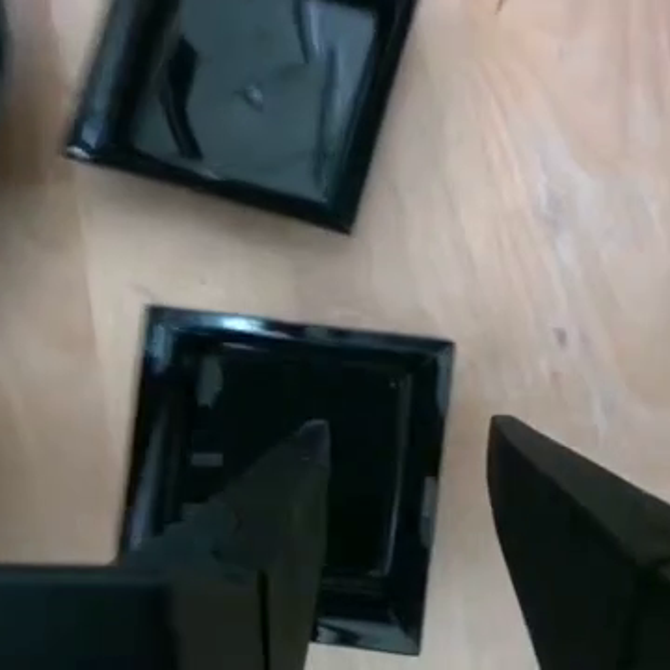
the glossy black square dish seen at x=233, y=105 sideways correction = 0.035 m to the left.
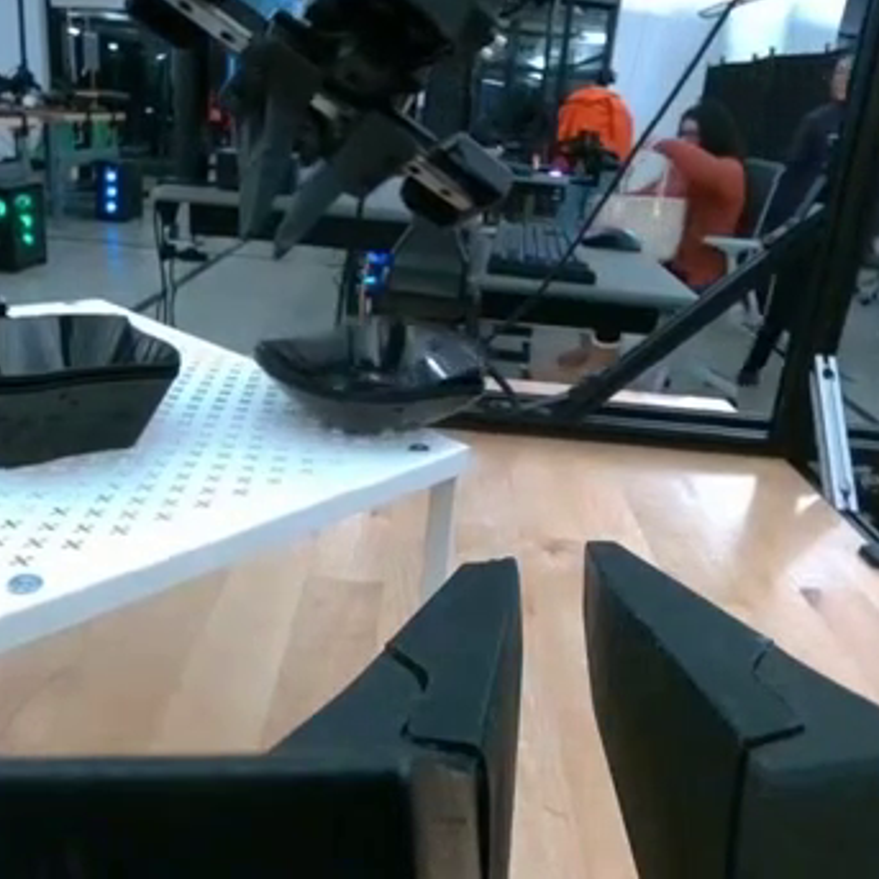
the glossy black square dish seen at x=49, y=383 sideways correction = 0.157 m to the left.
